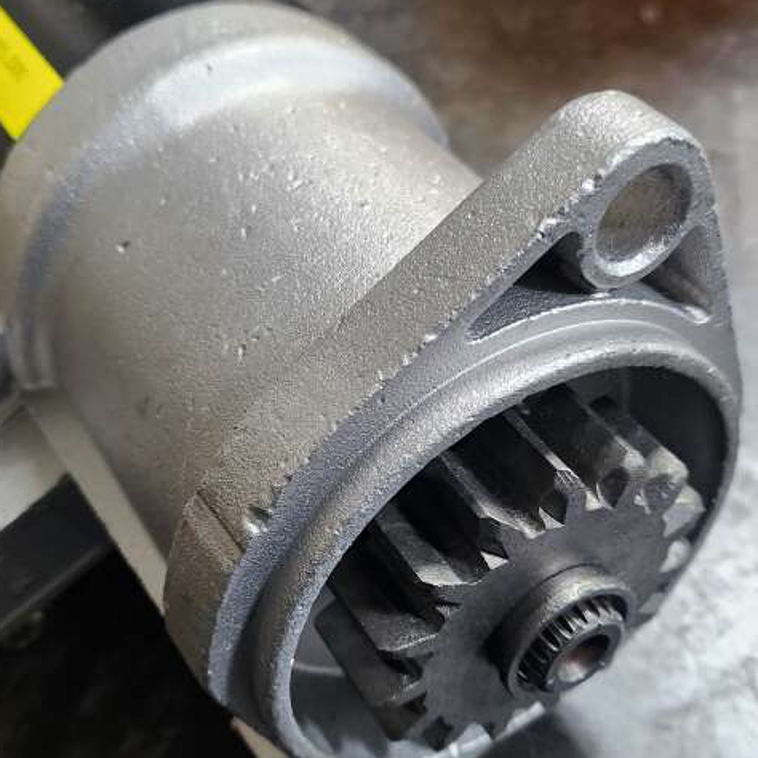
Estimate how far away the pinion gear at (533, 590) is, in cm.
14.0
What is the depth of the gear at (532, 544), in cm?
14.0
